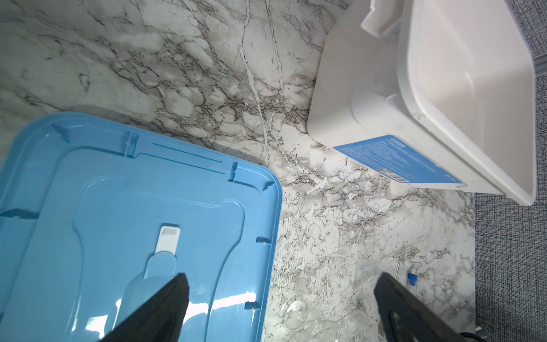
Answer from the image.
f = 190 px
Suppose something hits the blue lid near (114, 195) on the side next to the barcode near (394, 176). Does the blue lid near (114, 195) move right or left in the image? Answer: Left
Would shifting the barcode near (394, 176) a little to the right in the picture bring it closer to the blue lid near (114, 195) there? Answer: No
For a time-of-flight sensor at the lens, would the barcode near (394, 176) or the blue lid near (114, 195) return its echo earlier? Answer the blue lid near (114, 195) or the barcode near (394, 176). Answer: The blue lid
